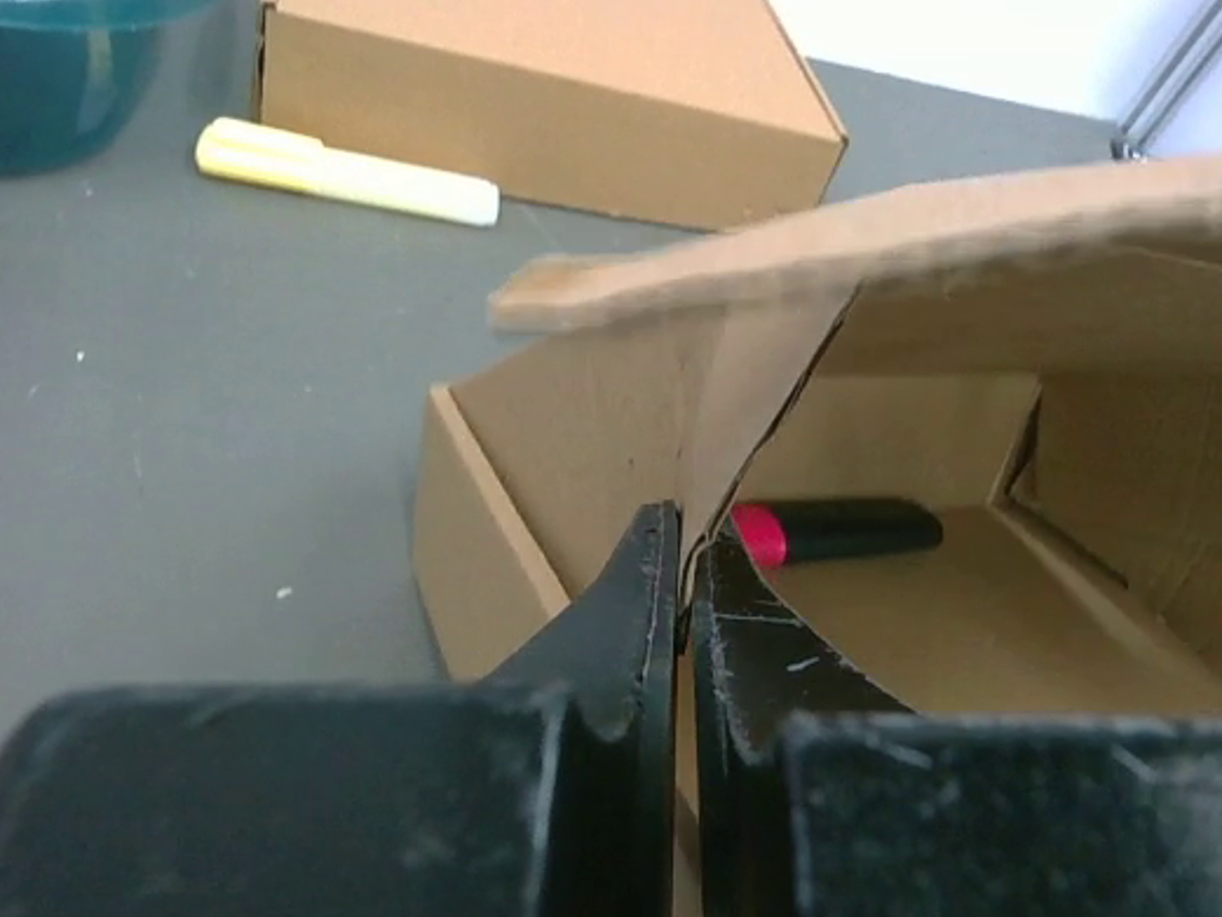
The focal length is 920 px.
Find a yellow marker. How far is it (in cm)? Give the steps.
Pixel: (238, 151)
Edge pixels: (197, 141), (497, 208)
Size in pixels = √((497 - 197)² + (208 - 141)²) = 307 px
True size ≈ 11.8 cm
Distance = focal length · true size / size in pixels = 920 · 11.8 / 307 = 35.4 cm
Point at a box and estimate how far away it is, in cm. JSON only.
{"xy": [446, 29], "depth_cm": 37.7}
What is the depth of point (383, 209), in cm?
38.3
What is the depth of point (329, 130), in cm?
37.9
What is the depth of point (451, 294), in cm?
36.3
